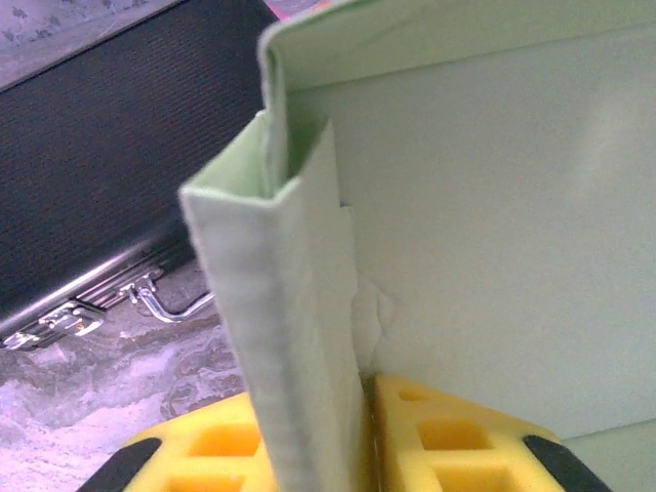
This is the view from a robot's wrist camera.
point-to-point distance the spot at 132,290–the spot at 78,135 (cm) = 12.4
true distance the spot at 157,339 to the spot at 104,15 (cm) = 39.9
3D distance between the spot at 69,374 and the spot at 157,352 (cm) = 6.9
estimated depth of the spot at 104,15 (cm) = 46.3
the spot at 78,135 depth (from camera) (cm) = 29.8
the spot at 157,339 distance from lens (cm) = 30.1
